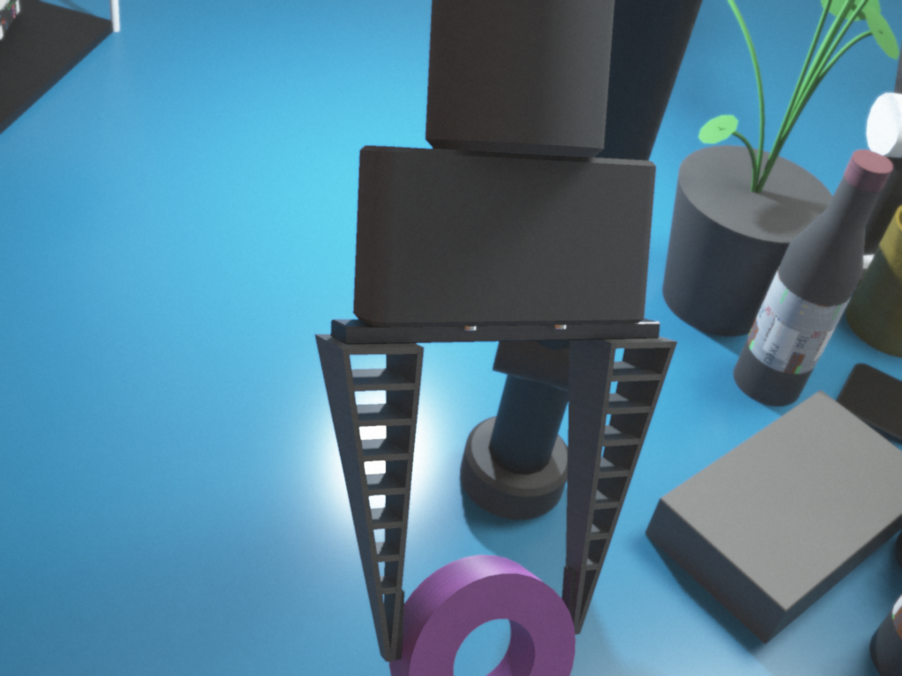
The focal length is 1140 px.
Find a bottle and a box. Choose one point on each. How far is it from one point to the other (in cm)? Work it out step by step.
Bottle: pixel (811, 289), depth: about 88.1 cm
Box: pixel (785, 513), depth: about 82.1 cm
Offset across the image: about 16.9 cm
Depth offset = 88.1 - 82.1 = 6.0 cm
Total distance = sqrt(offset across the image^2 + depth offset^2) = sqrt(16.9^2 + 6.0^2) = 17.9 cm
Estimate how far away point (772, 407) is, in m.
0.965
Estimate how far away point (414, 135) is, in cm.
118.7
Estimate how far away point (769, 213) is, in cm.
95.3
